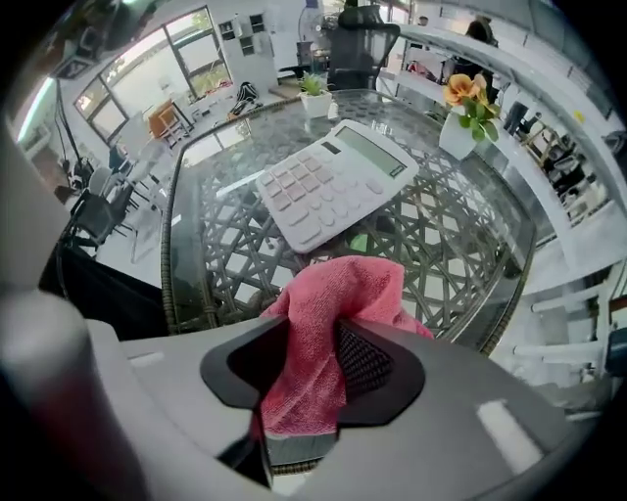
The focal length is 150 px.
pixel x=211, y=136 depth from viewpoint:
28 cm.
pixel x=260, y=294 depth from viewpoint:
13 cm.
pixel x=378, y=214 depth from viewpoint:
16 cm.
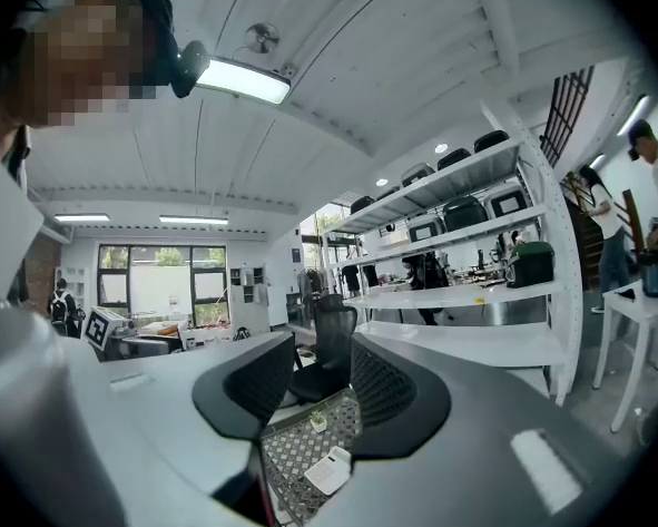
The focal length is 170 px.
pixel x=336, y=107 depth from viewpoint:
125 cm.
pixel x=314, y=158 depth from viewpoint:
195 cm.
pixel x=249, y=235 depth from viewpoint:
428 cm.
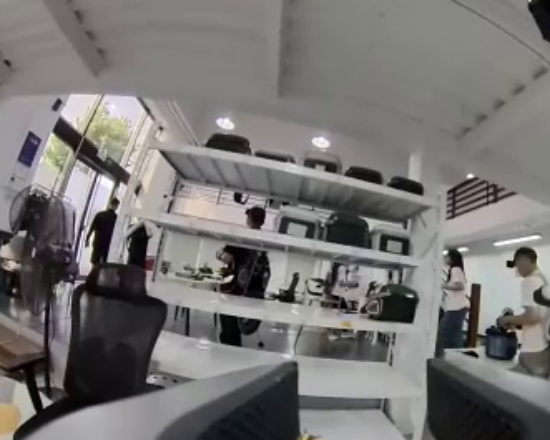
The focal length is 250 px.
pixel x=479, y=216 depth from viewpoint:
363 cm.
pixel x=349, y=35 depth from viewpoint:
152 cm.
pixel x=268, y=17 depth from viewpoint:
138 cm.
